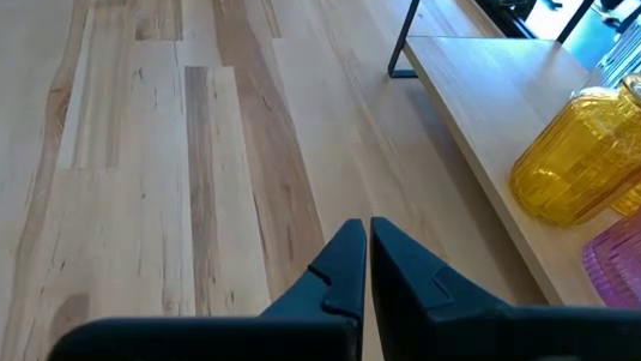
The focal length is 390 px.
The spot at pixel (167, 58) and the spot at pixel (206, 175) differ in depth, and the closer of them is the spot at pixel (206, 175).
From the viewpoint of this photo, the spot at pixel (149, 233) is 0.257 metres away.
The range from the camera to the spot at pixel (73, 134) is 0.293 metres.
